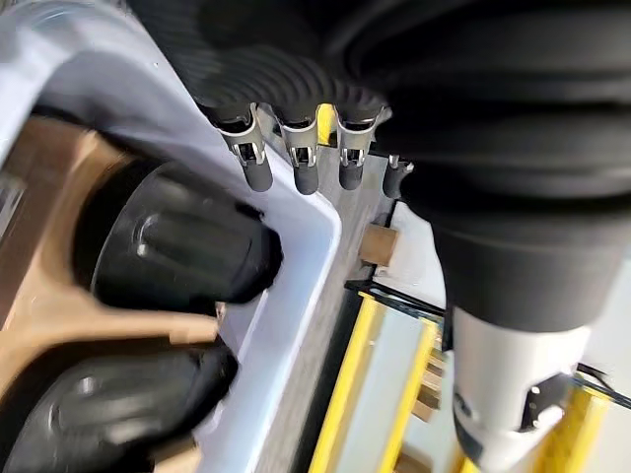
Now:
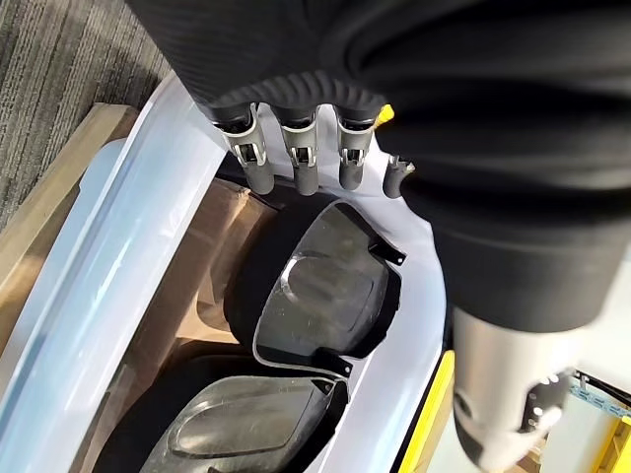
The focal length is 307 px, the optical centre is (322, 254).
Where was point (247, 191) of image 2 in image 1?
[93, 134]
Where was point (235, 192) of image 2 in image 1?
[79, 134]
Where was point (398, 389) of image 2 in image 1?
[287, 328]
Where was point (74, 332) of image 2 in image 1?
out of view
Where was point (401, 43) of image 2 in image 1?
on the gripper
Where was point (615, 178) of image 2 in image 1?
on the gripper
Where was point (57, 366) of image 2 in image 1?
out of view
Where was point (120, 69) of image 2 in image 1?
out of view
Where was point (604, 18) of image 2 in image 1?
on the gripper
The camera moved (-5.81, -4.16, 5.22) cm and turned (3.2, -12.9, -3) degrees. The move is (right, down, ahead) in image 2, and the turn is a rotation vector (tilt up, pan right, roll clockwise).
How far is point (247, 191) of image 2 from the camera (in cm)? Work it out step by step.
In image 1: (93, 134)
Lens distortion: small
Without the rotation = (93, 134) rotated by (-3.2, 12.9, 3) degrees = (194, 158)
Parallax in x = 194 - 247 = -53 px
Pixels from centre = 194 - 322 = -128 px
Depth = (focal length · move right - pixels from centre · move ahead) / parallax = (307 · (-5.81) - (-128) · 5.22) / (-53) = (-1783.67 - (-668.16)) / (-53) = -1115.51 / (-53) = 21.0 cm
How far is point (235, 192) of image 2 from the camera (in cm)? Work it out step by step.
In image 1: (79, 134)
Lens distortion: small
Without the rotation = (79, 134) rotated by (-3.2, 12.9, 3) degrees = (184, 158)
Parallax in x = 184 - 235 = -51 px
Pixels from centre = 184 - 322 = -138 px
Depth = (focal length · move right - pixels from centre · move ahead) / parallax = (307 · (-5.81) - (-138) · 5.22) / (-51) = (-1783.67 - (-720.36)) / (-51) = -1063.31 / (-51) = 20.8 cm
